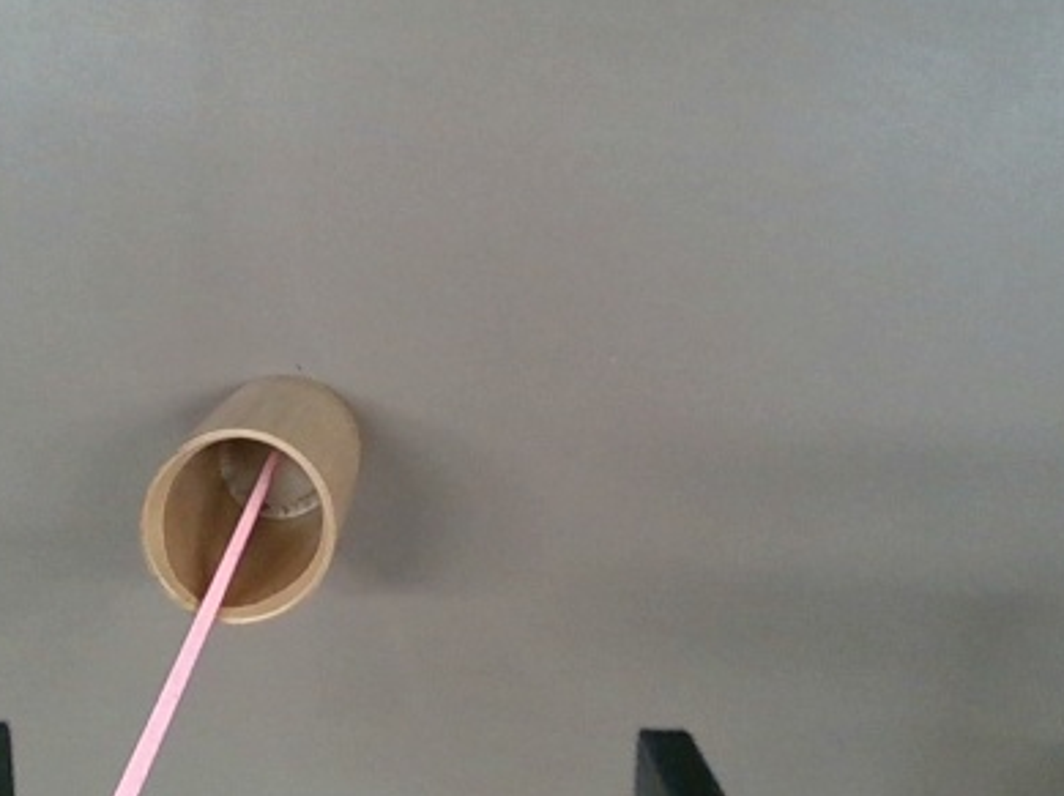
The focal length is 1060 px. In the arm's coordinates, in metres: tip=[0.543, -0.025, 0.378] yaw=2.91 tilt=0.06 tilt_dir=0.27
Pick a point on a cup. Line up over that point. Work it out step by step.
Cup: at (304, 425)
Going straight down, the gripper lands at: (414, 379)
Gap right in the image ≈ -0.045 m
Gap up in the image ≈ -0.008 m
Image right, in the arm's axes = (cos(yaw), sin(yaw)) = (cos(2.91), sin(2.91)) = (-0.973, 0.230)
Image up, in the arm's axes = (-sin(yaw), cos(yaw)) = (-0.230, -0.973)
Move = gap right * image right + gap up * image up = -0.045 * (-0.973, 0.230) + (-0.008) * (-0.230, -0.973) = (0.046, -0.003) m
Target = tip + move = (0.543, -0.025) + (0.046, -0.003) = (0.589, -0.028) m
Distance to move = sqrt(0.046^2 + (-0.003)^2) = 0.046 m
Lined up before moving (within 0.02 m)? 0.046 >= 0.02, so no
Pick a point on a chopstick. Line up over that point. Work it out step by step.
Chopstick: at (184, 666)
Going straight down, the gripper lands at: (414, 379)
Gap right in the image ≈ -0.082 m
Gap up in the image ≈ -0.083 m
Image right, in the arm's axes = (cos(yaw), sin(yaw)) = (cos(2.91), sin(2.91)) = (-0.973, 0.230)
Image up, in the arm's axes = (-sin(yaw), cos(yaw)) = (-0.230, -0.973)
Move = gap right * image right + gap up * image up = -0.082 * (-0.973, 0.230) + (-0.083) * (-0.230, -0.973) = (0.099, 0.062) m
Target = tip + move = (0.543, -0.025) + (0.099, 0.062) = (0.642, 0.037) m
Distance to move = sqrt(0.099^2 + 0.062^2) = 0.117 m
Lined up before moving (within 0.02 m)? 0.117 >= 0.02, so no
